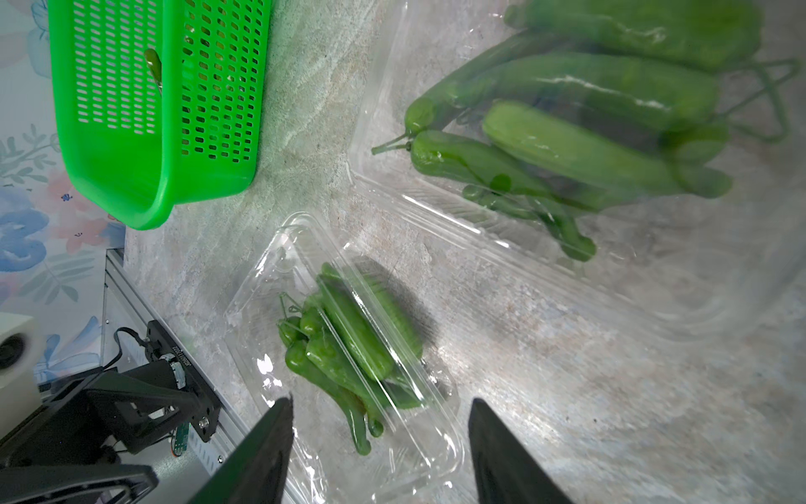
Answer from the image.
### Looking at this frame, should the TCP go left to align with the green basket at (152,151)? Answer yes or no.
Yes.

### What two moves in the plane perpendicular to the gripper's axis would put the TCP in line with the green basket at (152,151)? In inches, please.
12.1 in to the left / 1.3 in up.

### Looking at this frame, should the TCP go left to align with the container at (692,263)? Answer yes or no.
No.

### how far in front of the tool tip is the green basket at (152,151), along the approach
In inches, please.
12.6 in.

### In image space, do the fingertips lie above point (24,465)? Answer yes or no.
Yes.

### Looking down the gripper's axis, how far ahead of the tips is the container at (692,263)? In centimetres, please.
6.0 cm.

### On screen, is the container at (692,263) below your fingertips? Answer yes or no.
No.

